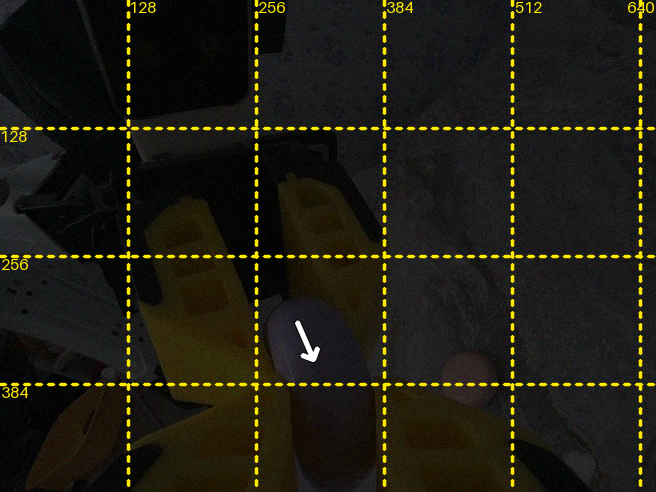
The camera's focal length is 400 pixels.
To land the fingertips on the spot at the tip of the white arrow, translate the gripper 4 millimeters left, 15 millimeters up and 4 millimeters back.
